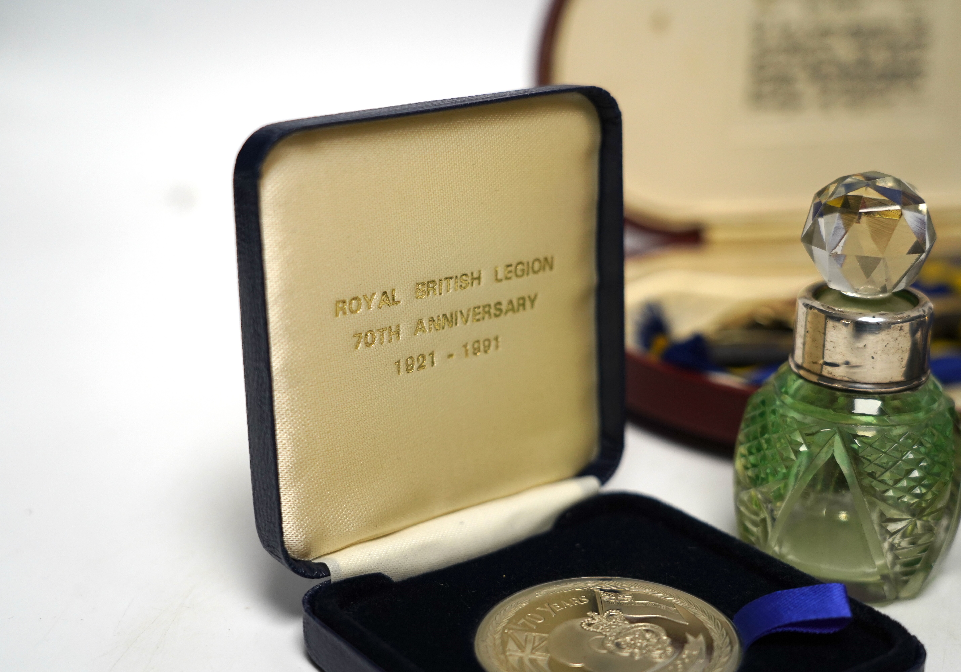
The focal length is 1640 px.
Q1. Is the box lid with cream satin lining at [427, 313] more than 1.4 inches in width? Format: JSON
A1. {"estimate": true}

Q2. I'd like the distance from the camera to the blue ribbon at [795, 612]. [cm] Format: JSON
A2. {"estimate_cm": 25.5}

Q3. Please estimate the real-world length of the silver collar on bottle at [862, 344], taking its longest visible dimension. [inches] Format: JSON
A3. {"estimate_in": 0.9}

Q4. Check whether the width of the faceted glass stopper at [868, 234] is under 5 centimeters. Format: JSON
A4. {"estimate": true}

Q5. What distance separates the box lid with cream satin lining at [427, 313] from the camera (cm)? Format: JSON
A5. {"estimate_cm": 28.1}

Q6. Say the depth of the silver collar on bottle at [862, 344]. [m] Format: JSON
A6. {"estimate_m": 0.266}

